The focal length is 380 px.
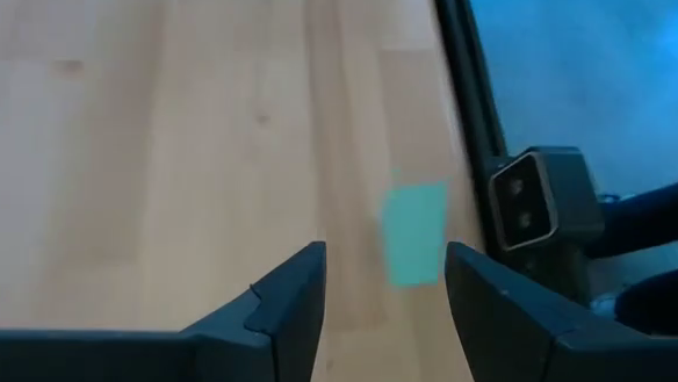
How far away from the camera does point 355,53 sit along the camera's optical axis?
294mm

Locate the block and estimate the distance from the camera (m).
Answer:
(415, 232), 0.241 m

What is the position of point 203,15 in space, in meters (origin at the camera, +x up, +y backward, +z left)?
(0.134, -0.291, 0.103)

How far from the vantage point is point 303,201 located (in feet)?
0.789

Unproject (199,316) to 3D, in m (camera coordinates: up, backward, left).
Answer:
(-0.069, -0.207, 0.077)

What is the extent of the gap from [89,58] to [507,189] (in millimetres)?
289

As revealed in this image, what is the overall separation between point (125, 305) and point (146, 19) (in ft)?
0.681

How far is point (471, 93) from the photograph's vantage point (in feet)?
0.926

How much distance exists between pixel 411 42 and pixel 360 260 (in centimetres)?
18.7

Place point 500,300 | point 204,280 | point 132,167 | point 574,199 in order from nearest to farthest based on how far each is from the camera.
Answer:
point 500,300, point 574,199, point 204,280, point 132,167

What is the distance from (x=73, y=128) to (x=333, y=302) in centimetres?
19.7

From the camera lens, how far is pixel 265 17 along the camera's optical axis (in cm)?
29.8

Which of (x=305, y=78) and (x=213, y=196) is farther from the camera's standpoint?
(x=305, y=78)

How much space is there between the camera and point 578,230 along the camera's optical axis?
0.611ft

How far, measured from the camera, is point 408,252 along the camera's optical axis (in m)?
0.235

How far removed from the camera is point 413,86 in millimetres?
289

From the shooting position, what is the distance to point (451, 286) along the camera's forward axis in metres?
0.098

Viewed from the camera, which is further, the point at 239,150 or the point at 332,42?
the point at 332,42
